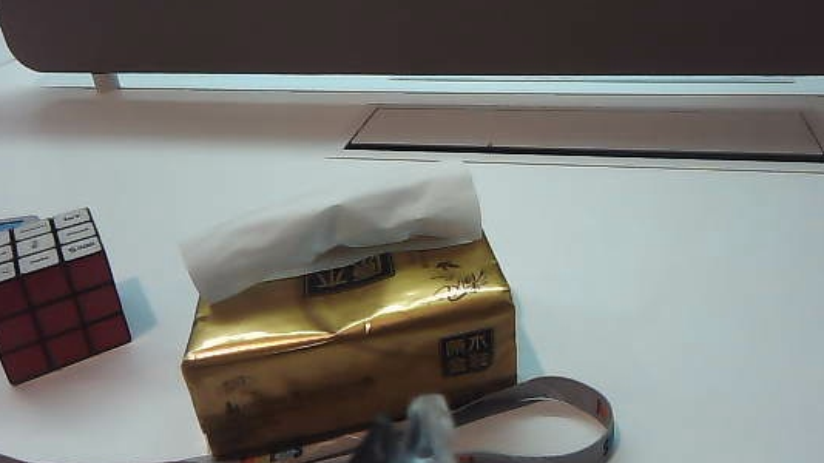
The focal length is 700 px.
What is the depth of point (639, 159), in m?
0.536
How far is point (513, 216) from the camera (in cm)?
47.0
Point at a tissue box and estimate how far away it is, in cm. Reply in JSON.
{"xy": [293, 361], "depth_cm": 28.0}
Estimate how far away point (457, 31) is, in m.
0.647
